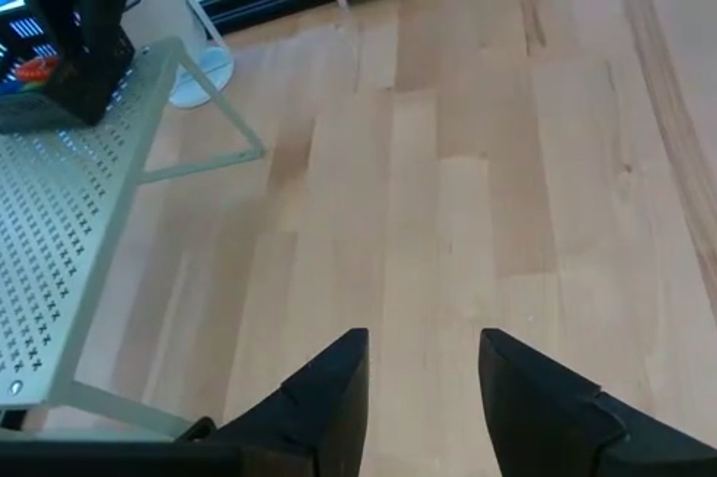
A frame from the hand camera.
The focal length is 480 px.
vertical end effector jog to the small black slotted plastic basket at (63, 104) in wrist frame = Up: 5 centimeters
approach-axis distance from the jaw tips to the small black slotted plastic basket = 30 centimeters
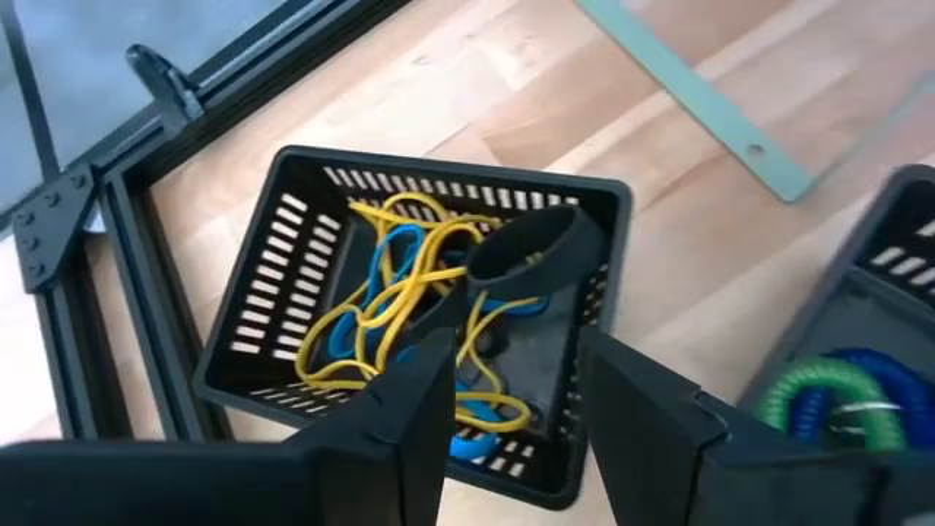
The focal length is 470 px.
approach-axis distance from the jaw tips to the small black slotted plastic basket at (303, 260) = 12 centimeters
